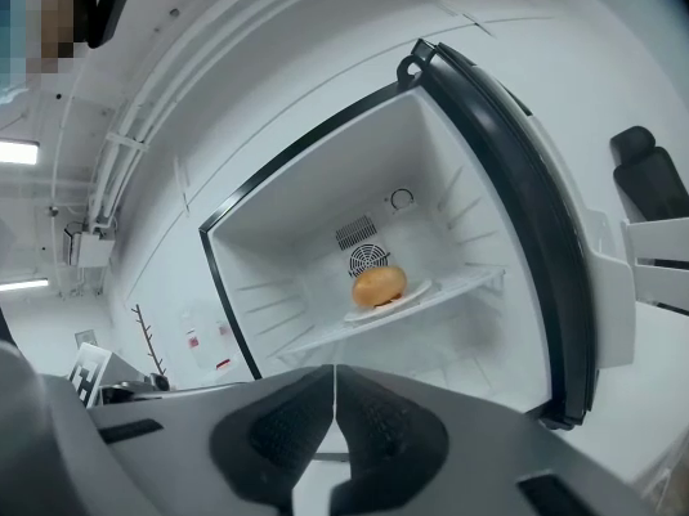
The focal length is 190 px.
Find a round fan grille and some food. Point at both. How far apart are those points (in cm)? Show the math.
Round fan grille: at (366, 258), depth ~ 41.5 cm
Food: at (377, 287), depth ~ 29.8 cm
Gap in the image plane ~ 5.3 cm
Depth gap = 41.5 - 29.8 = 11.7 cm
Total distance = sqrt(gap in the image plane**2 + depth gap**2) = sqrt(5.3**2 + 11.7**2) = 12.8 cm
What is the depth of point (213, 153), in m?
1.20
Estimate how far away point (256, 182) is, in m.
0.25
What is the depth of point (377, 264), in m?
0.41
